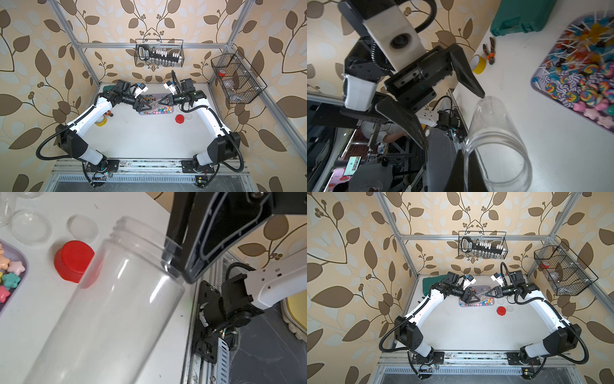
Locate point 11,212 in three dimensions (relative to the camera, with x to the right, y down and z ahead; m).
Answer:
(-0.250, -0.126, 0.385)

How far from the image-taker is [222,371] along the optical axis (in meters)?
0.537

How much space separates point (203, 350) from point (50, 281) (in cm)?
34.0

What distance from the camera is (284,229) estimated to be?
0.693 m

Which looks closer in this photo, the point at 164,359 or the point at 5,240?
the point at 5,240

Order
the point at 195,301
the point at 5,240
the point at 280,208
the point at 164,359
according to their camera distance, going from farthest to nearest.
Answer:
1. the point at 195,301
2. the point at 164,359
3. the point at 5,240
4. the point at 280,208

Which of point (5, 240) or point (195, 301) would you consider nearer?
point (5, 240)

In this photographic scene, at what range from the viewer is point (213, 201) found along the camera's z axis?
12.3 cm

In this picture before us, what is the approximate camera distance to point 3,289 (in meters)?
0.324

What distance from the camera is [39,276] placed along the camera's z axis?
14.73 inches

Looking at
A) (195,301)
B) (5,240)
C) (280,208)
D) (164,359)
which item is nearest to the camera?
(280,208)

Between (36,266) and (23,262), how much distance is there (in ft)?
0.072

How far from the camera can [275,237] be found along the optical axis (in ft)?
2.356

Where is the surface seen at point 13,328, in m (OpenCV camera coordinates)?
(-0.201, 0.054, 0.327)

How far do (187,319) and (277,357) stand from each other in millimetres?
350

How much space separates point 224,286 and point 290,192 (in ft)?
1.181

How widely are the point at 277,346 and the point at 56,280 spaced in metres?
0.664

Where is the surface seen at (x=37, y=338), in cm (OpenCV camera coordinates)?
(-17.3, 6.9, 34.0)

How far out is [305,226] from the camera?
669 mm

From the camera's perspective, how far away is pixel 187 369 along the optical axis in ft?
1.577

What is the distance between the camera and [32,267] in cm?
37.2

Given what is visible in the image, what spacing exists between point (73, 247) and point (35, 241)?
6.7cm
